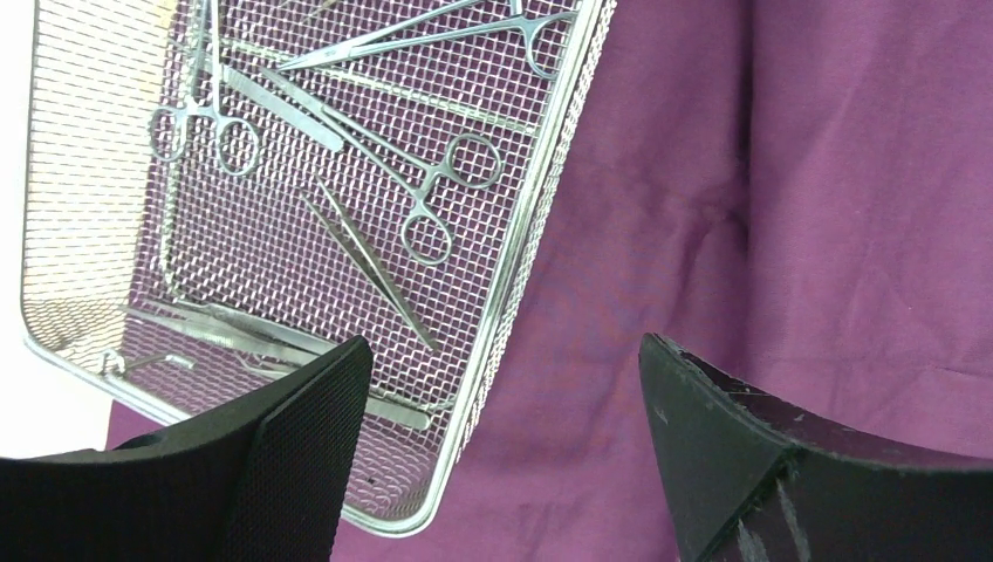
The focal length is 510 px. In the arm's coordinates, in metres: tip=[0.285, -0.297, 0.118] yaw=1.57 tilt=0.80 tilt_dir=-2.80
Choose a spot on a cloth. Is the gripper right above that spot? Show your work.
Cloth: at (771, 231)
Going straight down, the gripper lands at: (572, 297)
Offset right in the image ~ 0.084 m
Offset up in the image ~ 0.033 m
Image right, in the arm's axes = (cos(yaw), sin(yaw)) = (cos(1.57), sin(1.57)) = (0.001, 1.000)
Image up, in the arm's axes = (-sin(yaw), cos(yaw)) = (-1.000, 0.001)
Move = offset right * image right + offset up * image up = 0.084 * (0.001, 1.000) + 0.033 * (-1.000, 0.001) = (-0.033, 0.084) m
New position = tip + move = (0.285, -0.297) + (-0.033, 0.084) = (0.252, -0.213) m
Distance to move = sqrt((-0.033)**2 + 0.084**2) = 0.090 m
Lined up (within 0.02 m)? 0.090 >= 0.02, so no
